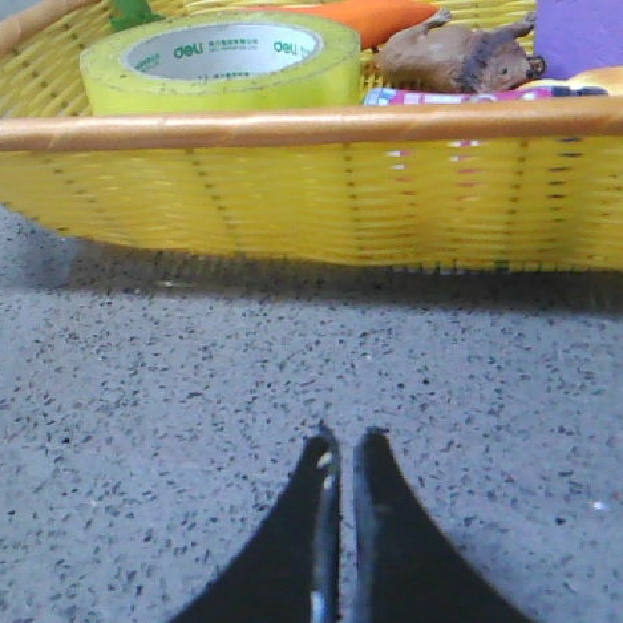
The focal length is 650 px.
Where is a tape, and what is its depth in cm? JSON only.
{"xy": [230, 60], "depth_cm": 30.7}
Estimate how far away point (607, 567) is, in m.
0.144
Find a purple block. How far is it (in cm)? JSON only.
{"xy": [581, 33], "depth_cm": 30.6}
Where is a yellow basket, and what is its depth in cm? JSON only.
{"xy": [593, 182], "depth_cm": 17.2}
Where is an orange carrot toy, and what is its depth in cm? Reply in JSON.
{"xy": [377, 19], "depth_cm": 35.7}
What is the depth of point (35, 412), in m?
0.191
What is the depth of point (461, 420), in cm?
17.9
